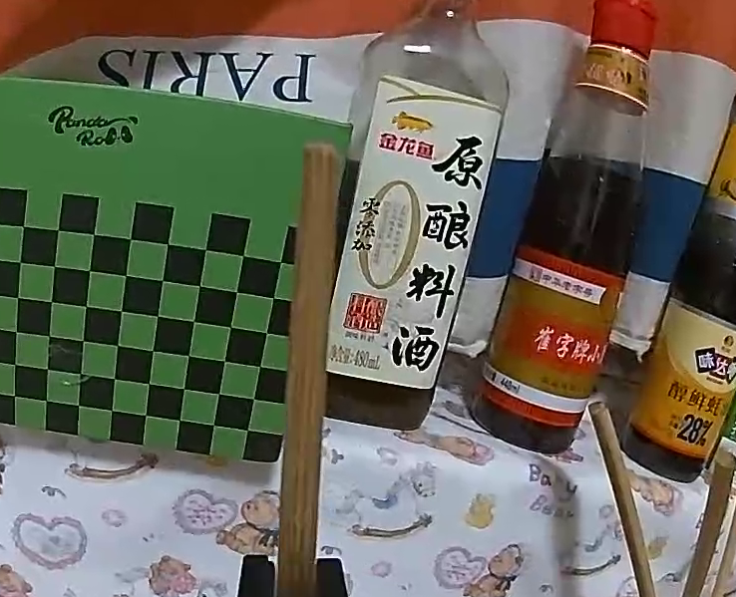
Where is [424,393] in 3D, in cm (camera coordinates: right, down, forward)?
(2.8, 4.6, 29.6)

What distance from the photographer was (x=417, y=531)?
0.911ft

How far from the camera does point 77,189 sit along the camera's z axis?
19.0cm

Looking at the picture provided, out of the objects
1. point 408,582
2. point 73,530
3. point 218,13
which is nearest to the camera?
point 73,530

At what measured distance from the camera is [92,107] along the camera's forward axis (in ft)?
0.605

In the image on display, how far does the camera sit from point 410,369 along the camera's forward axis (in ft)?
0.947

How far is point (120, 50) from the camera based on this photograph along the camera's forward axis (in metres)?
0.303

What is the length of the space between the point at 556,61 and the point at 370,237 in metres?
0.146

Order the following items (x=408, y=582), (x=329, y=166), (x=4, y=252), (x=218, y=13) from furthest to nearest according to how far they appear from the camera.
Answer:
1. (x=218, y=13)
2. (x=408, y=582)
3. (x=4, y=252)
4. (x=329, y=166)

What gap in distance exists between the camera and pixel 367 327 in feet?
0.923

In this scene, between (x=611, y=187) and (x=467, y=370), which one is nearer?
(x=611, y=187)

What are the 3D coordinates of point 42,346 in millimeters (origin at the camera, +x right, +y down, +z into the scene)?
(-117, 14, 200)

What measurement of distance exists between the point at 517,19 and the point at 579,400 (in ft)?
0.667

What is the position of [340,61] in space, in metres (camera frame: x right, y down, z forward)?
(-0.012, -0.139, 0.339)

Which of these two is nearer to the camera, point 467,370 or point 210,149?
point 210,149

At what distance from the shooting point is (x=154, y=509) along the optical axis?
0.802ft

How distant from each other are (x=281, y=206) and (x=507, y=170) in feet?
0.492

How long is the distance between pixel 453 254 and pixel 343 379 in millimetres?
77

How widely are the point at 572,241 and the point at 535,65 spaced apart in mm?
94

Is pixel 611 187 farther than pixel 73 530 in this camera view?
Yes

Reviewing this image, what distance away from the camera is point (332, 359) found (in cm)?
28.3

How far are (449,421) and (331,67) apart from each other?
21.0 centimetres

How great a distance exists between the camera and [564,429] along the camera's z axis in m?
0.315
